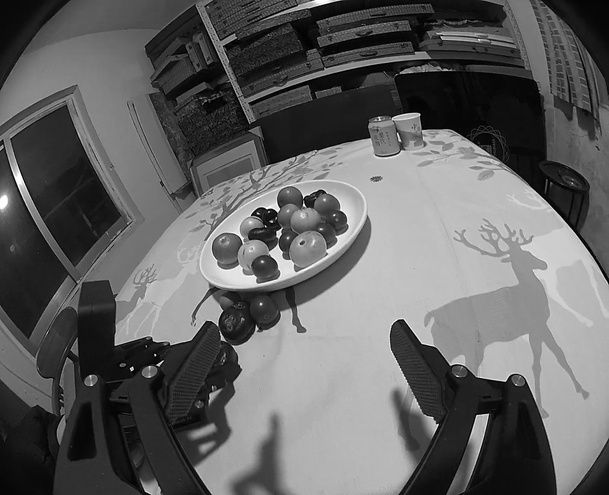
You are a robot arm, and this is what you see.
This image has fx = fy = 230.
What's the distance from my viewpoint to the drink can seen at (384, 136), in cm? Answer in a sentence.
In this image, the depth of the drink can seen at (384, 136) is roughly 45.8 centimetres.
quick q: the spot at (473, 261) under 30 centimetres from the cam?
yes
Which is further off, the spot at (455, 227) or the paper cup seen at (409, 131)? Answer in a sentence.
Between the spot at (455, 227) and the paper cup seen at (409, 131), the object deeper in the scene is the paper cup seen at (409, 131).
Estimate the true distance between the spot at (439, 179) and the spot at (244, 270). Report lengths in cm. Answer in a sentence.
distance from the spot at (439, 179) to the spot at (244, 270) is roughly 35.3 centimetres
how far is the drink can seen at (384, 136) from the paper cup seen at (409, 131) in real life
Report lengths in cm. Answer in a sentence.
A string stretched from the paper cup seen at (409, 131) to the drink can seen at (384, 136) would measure 6.3 centimetres.
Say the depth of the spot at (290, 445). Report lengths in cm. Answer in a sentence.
The camera is separated from the spot at (290, 445) by 13.9 centimetres.
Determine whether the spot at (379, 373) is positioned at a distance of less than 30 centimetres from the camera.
yes
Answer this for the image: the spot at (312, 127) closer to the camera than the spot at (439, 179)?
no
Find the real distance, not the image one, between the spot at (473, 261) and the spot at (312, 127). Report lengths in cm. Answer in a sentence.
The distance from the spot at (473, 261) to the spot at (312, 127) is 131.4 centimetres.
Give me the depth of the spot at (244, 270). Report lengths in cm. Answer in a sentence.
The distance from the camera to the spot at (244, 270) comes out to 31.9 centimetres.
